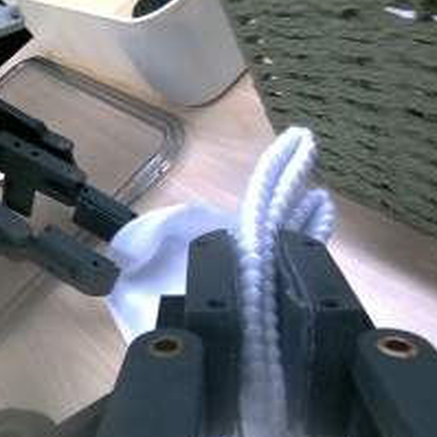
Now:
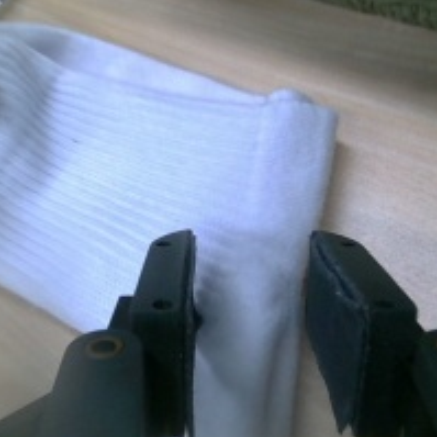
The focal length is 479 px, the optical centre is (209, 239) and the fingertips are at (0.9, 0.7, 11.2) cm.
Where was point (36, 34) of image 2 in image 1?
[191, 212]
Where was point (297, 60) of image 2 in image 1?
[376, 259]
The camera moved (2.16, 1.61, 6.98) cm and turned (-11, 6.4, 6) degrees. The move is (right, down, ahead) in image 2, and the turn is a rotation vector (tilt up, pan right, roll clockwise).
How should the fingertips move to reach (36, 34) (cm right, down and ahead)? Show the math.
In image 1: (191, 212)
Lens distortion: small
Corrected for the turn = (191, 212) rotated by (11, -6.4, -6) degrees = (128, 122)
Disparity in x = 128 − 36 = 92 px
Pixels from centre = 128 − 209 = -81 px
Depth = (focal length × move right − pixels from centre × move ahead) ÷ disparity = (479 × 2.16 − (-81) × 6.98) ÷ 92 = (1034.64 − (-565.38)) ÷ 92 = 1600.02 ÷ 92 = 17.4 cm
Right of the camera ≈ -6.4 cm
Down from the camera ≈ -7.6 cm
From the fingertips = (right, down, depth) − fingertips = (-6.4, -7.6, 17.4) − (0.9, 0.7, 11.2) = (-7.3, -8.3, 6.2) cm
Is that point where the fingertips would close? no
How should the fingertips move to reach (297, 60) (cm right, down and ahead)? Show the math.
In image 1: (376, 259)
Lens distortion: small
Corrected for the turn = (376, 259) rotated by (11, -6.4, -6) degrees = (316, 153)
Disparity in y = 153 − 60 = 93 px
Pixels from centre = 153 − 239 = -86 px
Depth = (focal length × move down − pixels from centre × move ahead) ÷ disparity = (479 × 1.61 − (-86) × 6.98) ÷ 93 = (771.19 − (-600.28)) ÷ 93 = 1371.47 ÷ 93 = 14.7 cm
Right of the camera = (x − centre x) × depth ÷ focal length = (297 − 209) × 14.7 ÷ 479 = 2.7 cm
Down from the camera = (y − centre y) × depth ÷ focal length = (60 − 239) × 14.7 ÷ 479 = -5.5 cm
From the fingertips = (right, down, depth) − fingertips = (2.7, -5.5, 14.7) − (0.9, 0.7, 11.2) = (1.8, -6.2, 3.5) cm
Is that point where the fingertips would close? no
